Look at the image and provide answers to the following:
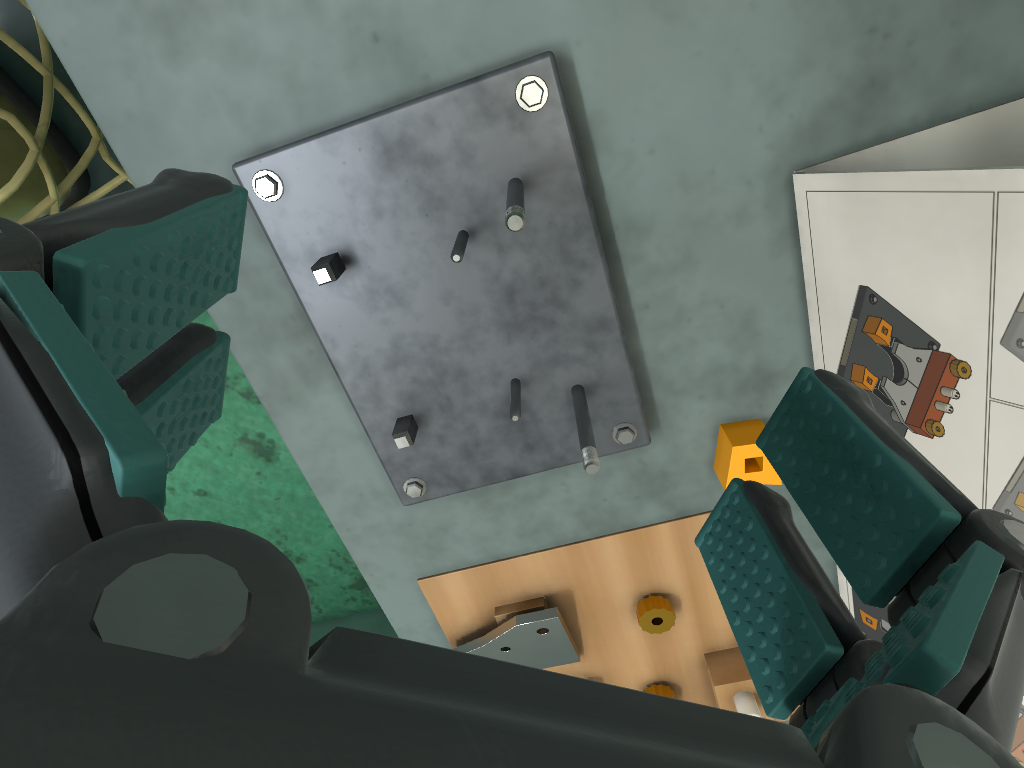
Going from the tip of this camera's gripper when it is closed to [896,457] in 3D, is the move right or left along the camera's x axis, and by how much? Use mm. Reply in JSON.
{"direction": "right", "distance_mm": 63}

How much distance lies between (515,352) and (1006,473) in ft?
0.836

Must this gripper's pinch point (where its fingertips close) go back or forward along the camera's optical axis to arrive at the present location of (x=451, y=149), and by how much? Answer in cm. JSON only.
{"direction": "forward", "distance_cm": 17.3}

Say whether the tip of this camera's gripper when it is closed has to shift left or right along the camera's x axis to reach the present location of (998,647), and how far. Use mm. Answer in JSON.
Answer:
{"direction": "right", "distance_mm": 51}

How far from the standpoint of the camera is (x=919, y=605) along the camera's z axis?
8.4 centimetres

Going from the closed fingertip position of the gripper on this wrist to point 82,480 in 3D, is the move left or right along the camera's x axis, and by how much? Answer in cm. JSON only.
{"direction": "left", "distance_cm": 3.1}

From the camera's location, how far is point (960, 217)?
261 mm

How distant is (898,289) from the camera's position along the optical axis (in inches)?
11.84

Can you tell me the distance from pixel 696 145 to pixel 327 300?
21.5cm

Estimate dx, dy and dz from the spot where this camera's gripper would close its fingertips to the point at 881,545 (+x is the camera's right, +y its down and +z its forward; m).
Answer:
(0.059, 0.024, -0.034)

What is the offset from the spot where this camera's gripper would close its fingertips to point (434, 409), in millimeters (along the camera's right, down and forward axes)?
(-46, 14, 243)

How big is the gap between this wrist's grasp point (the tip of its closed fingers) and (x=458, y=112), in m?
0.213

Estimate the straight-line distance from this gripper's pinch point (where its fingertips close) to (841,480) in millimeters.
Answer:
65

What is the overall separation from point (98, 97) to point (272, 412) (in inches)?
7.63

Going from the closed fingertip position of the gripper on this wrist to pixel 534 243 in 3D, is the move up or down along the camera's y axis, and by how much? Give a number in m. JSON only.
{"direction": "up", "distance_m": 0.076}

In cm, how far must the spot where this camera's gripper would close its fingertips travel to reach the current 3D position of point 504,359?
22.7

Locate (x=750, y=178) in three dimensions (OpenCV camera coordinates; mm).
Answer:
(128, -110, 326)

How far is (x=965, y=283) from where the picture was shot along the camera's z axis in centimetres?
27.2

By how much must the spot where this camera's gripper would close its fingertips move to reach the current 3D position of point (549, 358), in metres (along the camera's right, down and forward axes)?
(0.023, -0.016, 0.226)

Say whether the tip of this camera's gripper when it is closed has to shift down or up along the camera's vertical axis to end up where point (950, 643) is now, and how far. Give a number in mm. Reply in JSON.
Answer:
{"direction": "down", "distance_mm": 24}
